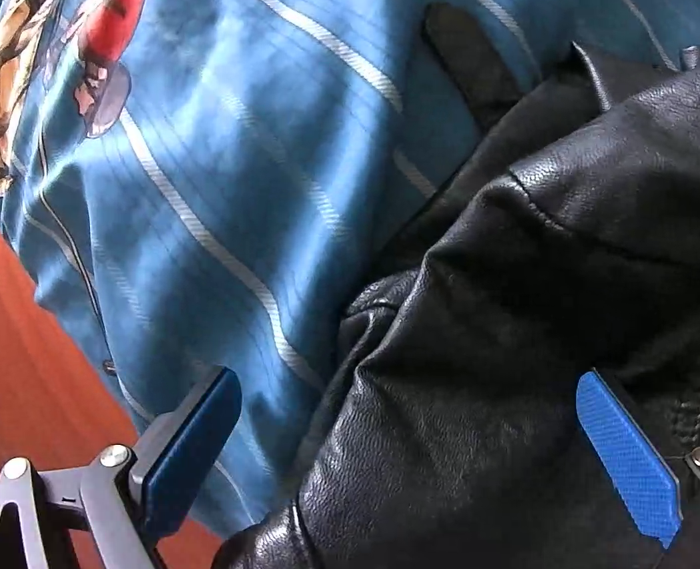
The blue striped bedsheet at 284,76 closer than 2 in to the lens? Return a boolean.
False
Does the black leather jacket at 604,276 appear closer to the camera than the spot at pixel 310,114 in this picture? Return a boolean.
True
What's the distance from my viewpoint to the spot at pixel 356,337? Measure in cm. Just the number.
11.6
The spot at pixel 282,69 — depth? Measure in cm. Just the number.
11.7
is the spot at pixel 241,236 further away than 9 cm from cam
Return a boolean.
True
